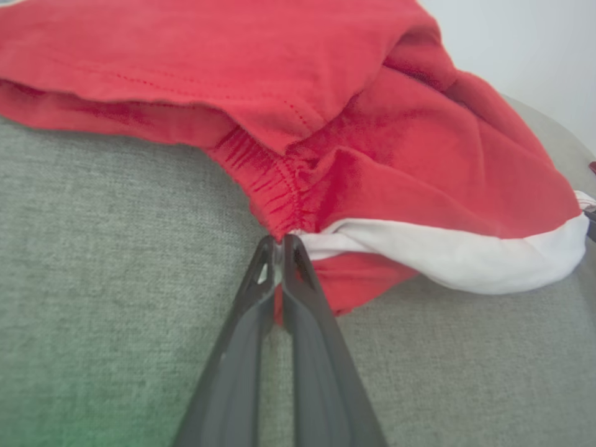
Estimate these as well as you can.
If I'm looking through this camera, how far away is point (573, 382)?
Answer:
16.7 centimetres.
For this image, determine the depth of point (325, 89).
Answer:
9.8 centimetres.
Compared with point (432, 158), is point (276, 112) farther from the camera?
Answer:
Nope.
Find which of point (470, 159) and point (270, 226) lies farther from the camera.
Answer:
Point (470, 159).
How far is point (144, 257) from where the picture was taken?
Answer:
9.6 centimetres.
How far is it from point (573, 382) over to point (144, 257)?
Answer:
23.1 centimetres.
